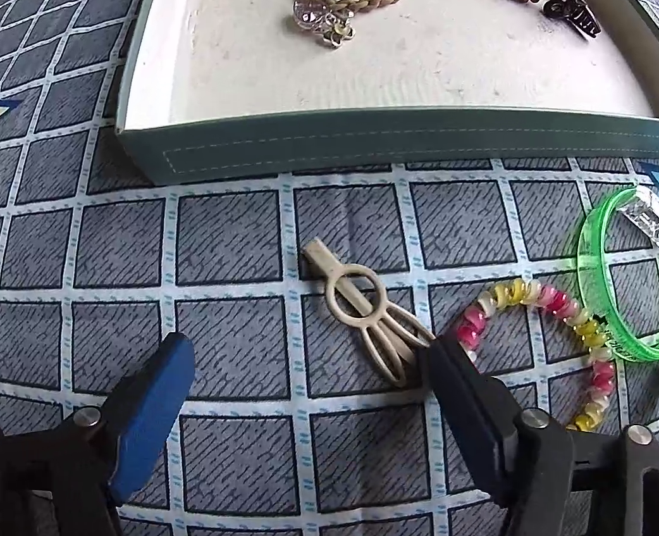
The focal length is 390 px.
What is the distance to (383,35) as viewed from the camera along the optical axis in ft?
0.513

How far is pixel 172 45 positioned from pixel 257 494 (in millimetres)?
188

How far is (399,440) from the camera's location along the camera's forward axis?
0.379 feet

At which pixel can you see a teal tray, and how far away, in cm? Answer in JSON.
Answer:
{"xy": [369, 149], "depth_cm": 12.8}

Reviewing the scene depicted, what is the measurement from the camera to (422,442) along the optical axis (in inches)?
4.55

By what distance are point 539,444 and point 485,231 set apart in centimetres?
8.7

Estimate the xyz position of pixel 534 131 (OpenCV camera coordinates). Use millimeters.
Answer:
(76, -49, 124)

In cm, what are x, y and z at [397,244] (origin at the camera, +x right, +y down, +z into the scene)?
(2.3, -0.8, 13.3)

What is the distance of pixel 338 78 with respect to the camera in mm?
149

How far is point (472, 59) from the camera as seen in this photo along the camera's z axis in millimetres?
155

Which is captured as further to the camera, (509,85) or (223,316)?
(509,85)

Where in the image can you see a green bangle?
(635, 278)

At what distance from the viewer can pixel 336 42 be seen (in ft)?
0.499

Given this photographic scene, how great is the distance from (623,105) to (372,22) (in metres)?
0.147

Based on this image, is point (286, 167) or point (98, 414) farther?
point (286, 167)

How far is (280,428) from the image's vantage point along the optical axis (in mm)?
115

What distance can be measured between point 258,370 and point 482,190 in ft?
0.343

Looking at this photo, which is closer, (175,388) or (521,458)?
(521,458)

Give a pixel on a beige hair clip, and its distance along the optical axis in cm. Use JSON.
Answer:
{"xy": [369, 310], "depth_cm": 12.6}

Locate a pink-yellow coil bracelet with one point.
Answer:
(540, 348)

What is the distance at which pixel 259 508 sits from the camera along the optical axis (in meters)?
0.107
